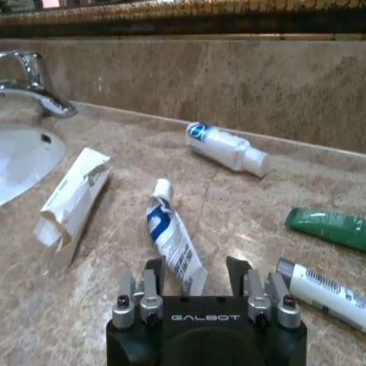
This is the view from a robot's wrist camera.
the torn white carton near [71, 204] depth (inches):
10.8
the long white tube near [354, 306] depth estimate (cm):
19.2
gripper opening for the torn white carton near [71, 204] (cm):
4.7
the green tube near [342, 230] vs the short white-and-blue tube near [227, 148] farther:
short white-and-blue tube
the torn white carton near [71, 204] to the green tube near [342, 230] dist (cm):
28.3
